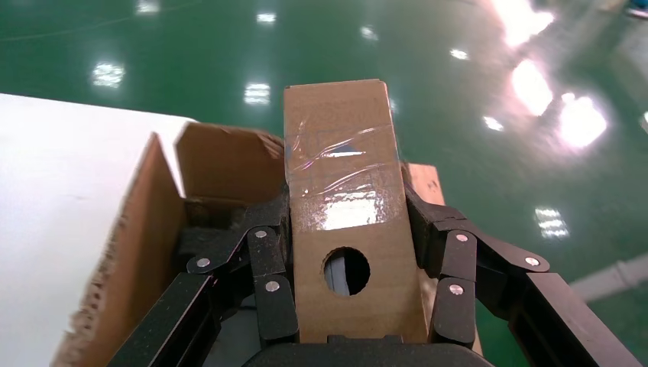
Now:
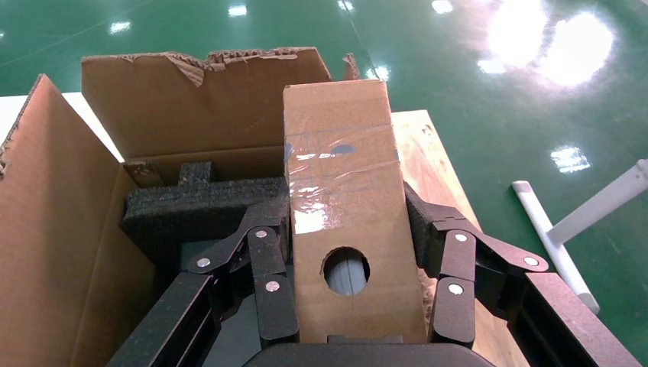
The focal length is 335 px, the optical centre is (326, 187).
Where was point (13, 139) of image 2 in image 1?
[133, 194]
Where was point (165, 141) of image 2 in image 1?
[226, 189]
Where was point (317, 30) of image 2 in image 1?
[346, 66]
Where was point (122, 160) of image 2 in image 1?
[184, 197]
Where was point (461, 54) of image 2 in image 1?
[474, 116]
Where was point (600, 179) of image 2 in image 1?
[581, 261]
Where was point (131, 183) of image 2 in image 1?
[186, 219]
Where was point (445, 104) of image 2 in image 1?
[451, 161]
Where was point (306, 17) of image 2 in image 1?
[338, 51]
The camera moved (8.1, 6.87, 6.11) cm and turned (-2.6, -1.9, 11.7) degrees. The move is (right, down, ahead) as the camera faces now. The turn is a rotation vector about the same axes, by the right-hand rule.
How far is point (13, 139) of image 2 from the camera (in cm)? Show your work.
Same point in image 1: (133, 194)
Lens distortion: small
With the camera's turn undone = (133, 194) rotated by (2.6, 1.9, -11.7) degrees = (152, 216)
Shift in x = 152 − 13 = 139 px
Pixels from centre = 152 − 326 = -174 px
Depth = (focal length × move right − pixels from centre × move ahead) ÷ shift = (335 × 8.1 − (-174) × 6.11) ÷ 139 = (2713.5 − (-1063.14)) ÷ 139 = 3776.64 ÷ 139 = 27.2 cm
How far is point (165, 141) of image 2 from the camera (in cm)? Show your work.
Same point in image 1: (226, 189)
Lens distortion: small
With the camera's turn undone = (226, 189) rotated by (2.6, 1.9, -11.7) degrees = (239, 193)
Shift in x = 239 − 165 = 74 px
Pixels from centre = 239 − 326 = -87 px
Depth = (focal length × move right − pixels from centre × move ahead) ÷ shift = (335 × 8.1 − (-87) × 6.11) ÷ 74 = (2713.5 − (-531.57)) ÷ 74 = 3245.07 ÷ 74 = 43.9 cm
